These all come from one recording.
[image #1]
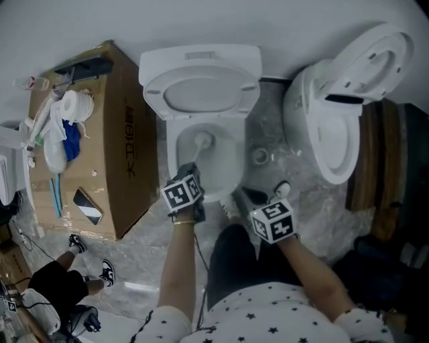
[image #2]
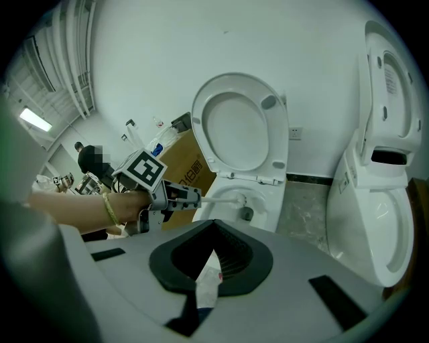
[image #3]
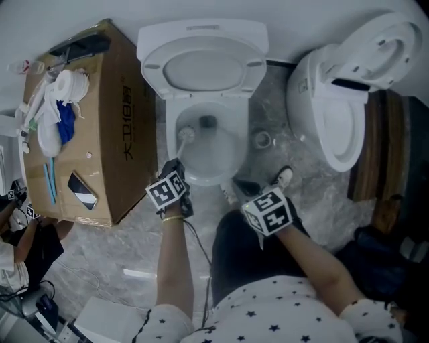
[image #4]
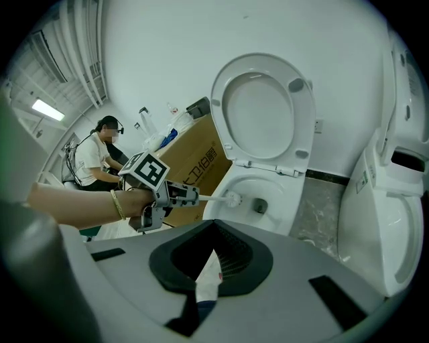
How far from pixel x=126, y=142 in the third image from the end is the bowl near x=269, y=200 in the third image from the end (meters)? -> 3.360 m.
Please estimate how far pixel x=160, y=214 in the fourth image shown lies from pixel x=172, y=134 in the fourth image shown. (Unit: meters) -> 0.553 m.
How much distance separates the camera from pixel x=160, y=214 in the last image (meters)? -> 0.201 m.
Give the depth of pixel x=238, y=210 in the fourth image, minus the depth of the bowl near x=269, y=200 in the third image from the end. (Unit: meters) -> 0.149 m.
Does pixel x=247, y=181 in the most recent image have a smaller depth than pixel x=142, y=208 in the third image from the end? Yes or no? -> No.
